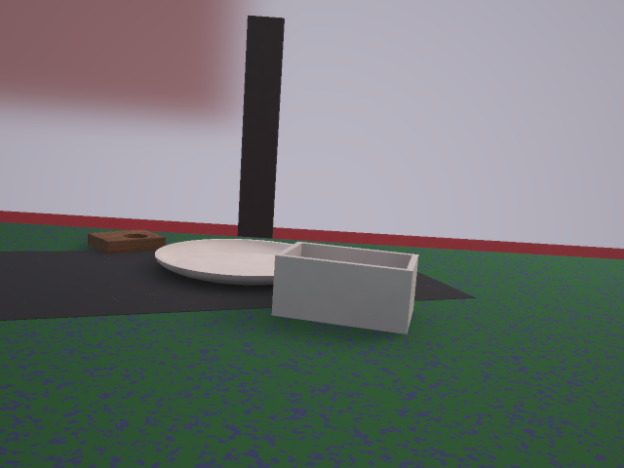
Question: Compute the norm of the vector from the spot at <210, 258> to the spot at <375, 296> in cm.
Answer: 27.8

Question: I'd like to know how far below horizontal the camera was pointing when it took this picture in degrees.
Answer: 9

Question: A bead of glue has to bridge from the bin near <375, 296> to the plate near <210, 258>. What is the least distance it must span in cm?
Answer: 1.0

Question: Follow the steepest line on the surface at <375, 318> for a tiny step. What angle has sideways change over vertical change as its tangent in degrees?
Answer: 0

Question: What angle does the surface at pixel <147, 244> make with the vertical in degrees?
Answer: 1

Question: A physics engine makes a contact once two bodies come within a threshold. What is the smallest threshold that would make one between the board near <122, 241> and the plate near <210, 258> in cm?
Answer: 4.4

